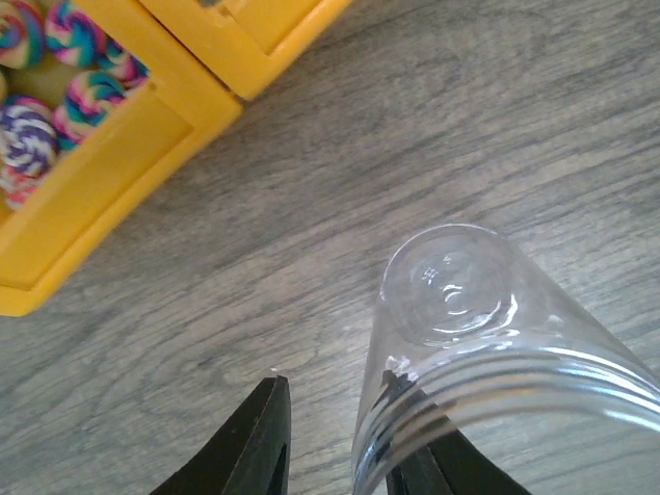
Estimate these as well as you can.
What's the range from the camera to the orange tray at (155, 123)? Around 12.7 cm
the depth at the spot at pixel (253, 24)? Around 11.9 cm
Which is farther away in this picture, the spot at pixel (316, 424) or the spot at pixel (124, 135)? The spot at pixel (316, 424)
Can you tell how far the spot at pixel (64, 115) is from the camera? Around 15.7 cm
Estimate the distance between the camera and the spot at pixel (68, 176). Around 12.9 cm
Tell me the distance from the viewpoint to the spot at pixel (261, 73). Around 13.0 cm
